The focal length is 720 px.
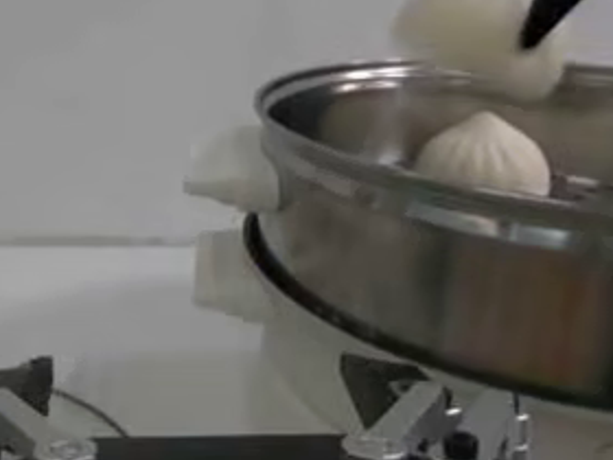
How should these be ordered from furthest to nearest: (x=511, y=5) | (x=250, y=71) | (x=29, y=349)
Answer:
1. (x=250, y=71)
2. (x=29, y=349)
3. (x=511, y=5)

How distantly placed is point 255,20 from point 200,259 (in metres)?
0.333

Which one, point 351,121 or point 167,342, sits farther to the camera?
point 167,342

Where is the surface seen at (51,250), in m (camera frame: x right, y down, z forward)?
(-0.251, 0.021, 0.677)

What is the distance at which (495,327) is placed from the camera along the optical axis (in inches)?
10.68

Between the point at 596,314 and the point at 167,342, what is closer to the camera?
the point at 596,314

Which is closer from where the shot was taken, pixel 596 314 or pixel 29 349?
pixel 596 314

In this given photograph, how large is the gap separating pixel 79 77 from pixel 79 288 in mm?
197

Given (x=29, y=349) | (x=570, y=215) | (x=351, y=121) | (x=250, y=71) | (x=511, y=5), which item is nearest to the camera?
(x=570, y=215)

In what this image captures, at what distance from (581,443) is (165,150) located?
1.619 feet

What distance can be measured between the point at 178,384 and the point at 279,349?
0.165 m

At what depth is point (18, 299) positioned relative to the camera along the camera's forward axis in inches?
23.28

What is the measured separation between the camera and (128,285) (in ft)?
2.068

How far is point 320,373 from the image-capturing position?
333 millimetres

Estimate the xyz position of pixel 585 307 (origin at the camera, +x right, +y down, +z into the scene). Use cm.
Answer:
(8.9, 2.5, 26.0)

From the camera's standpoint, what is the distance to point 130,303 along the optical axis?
60.2cm

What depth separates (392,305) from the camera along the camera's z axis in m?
0.289

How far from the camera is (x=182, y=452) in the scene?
0.550ft

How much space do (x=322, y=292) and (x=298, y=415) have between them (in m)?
0.078

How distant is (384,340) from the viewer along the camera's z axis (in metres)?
0.293

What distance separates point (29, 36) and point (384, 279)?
48.1 cm

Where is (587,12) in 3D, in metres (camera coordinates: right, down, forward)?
(0.249, -0.198, 0.704)

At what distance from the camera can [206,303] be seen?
1.189 feet
